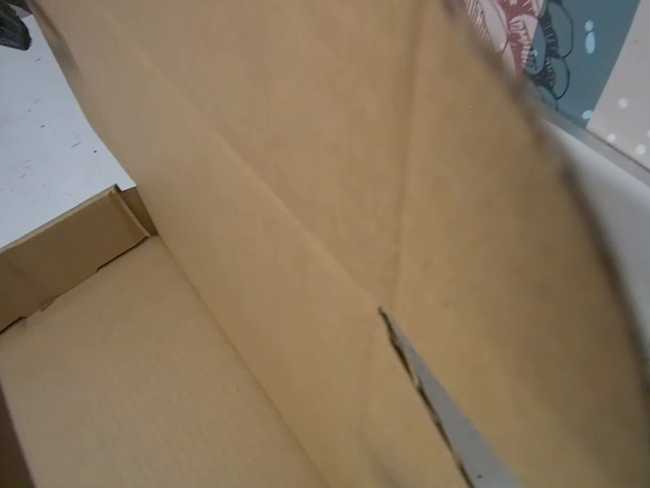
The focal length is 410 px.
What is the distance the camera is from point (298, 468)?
0.815 ft

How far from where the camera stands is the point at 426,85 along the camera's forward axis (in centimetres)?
4.5

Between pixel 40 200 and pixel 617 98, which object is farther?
pixel 40 200

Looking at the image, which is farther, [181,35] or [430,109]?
[181,35]

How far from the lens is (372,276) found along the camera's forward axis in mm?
69

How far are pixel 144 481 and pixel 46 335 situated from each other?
141 mm

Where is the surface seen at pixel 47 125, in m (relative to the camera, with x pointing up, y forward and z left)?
(0.111, 0.494, 0.279)

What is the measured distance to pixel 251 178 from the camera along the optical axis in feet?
0.315

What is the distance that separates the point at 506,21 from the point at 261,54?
0.448m

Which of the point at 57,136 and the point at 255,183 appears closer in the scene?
the point at 255,183

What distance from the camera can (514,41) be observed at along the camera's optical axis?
42.1cm

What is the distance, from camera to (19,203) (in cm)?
43.3

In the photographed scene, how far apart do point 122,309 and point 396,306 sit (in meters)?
0.319

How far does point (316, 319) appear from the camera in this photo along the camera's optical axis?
0.350 feet

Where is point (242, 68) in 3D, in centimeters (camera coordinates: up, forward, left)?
(2.7, 7.4, 1.3)

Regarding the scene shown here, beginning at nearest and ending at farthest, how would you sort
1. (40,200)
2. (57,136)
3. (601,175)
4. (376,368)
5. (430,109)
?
(430,109)
(376,368)
(601,175)
(40,200)
(57,136)

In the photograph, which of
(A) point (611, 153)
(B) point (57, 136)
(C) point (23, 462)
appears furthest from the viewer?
(B) point (57, 136)

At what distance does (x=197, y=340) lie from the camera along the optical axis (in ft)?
1.022

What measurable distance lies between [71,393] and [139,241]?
0.388ft

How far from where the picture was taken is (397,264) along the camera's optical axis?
6.3 cm

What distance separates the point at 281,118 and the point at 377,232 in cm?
2.4

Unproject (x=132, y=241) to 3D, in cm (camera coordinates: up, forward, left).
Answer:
(0.0, 36.5, 15.1)

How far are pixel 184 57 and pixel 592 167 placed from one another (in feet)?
1.175
